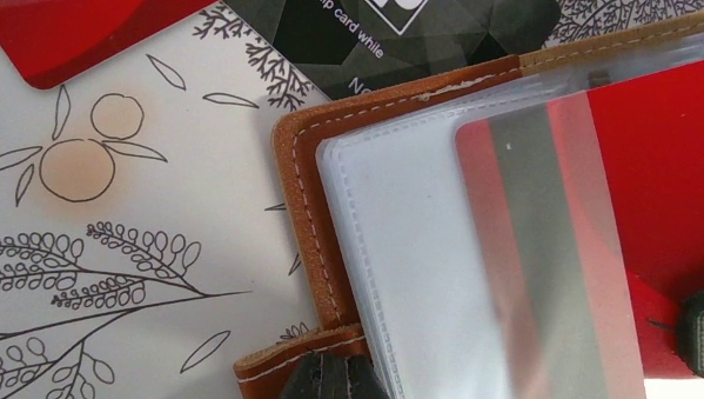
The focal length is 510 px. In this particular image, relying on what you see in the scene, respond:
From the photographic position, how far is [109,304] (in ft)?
0.28

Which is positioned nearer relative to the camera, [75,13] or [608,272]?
[75,13]

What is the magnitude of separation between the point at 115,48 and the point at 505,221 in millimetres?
77

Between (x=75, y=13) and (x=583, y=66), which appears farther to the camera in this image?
(x=583, y=66)

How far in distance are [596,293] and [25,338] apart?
104 millimetres

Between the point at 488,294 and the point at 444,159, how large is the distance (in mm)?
28

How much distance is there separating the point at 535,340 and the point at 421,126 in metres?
0.05

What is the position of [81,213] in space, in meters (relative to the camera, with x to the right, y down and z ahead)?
(-0.045, 0.002, 0.082)

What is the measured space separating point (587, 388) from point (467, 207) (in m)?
0.05

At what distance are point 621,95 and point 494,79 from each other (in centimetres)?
2.4

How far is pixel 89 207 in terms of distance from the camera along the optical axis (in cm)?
8.3

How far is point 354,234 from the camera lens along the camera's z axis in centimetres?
9.0

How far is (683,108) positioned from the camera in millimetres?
94

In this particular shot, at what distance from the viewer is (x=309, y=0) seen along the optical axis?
9.5 cm

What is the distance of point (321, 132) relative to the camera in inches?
3.75

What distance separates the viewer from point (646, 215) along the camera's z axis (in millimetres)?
99

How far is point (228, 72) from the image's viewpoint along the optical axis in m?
0.09

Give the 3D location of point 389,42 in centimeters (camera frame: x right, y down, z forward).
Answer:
(0.7, -3.1, 10.2)

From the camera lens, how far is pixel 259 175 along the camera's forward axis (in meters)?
0.09

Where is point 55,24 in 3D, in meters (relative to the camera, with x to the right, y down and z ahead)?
(-0.048, -0.028, 0.079)
